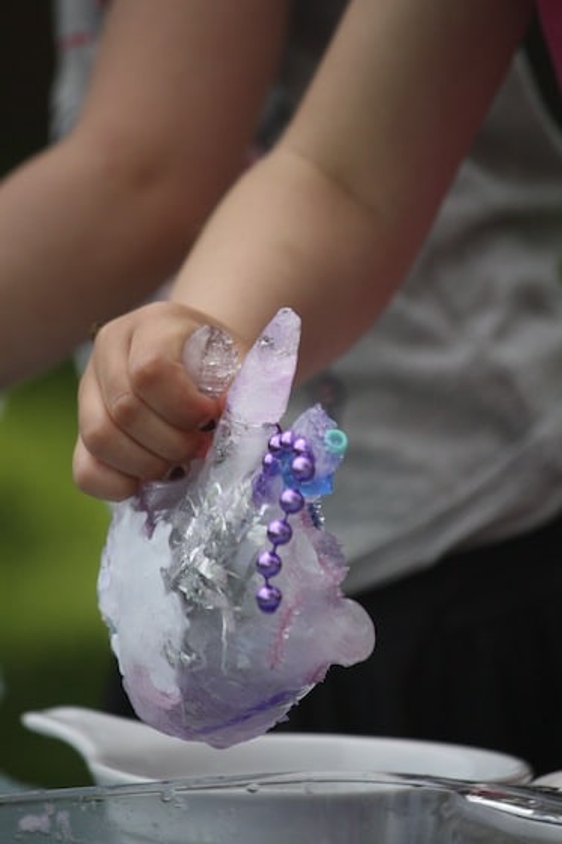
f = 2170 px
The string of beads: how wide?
7 millimetres.
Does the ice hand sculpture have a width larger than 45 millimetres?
Yes.
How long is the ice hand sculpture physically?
142 millimetres.
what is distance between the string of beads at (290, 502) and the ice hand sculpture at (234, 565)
30 millimetres.
